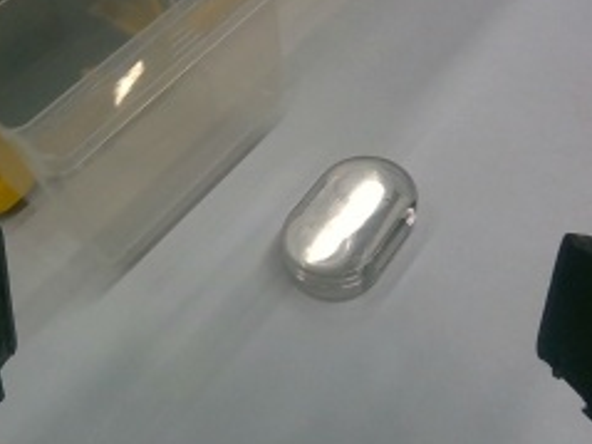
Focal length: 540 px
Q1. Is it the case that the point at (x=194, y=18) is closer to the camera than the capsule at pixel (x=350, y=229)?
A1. Yes

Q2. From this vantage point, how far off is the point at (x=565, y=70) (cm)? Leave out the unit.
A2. 27.9

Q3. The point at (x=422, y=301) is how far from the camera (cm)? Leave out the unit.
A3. 21.7

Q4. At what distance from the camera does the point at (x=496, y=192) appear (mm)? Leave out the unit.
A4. 243

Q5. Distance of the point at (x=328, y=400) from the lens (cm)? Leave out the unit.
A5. 19.8

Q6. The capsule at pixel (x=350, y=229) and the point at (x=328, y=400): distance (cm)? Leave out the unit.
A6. 6.5

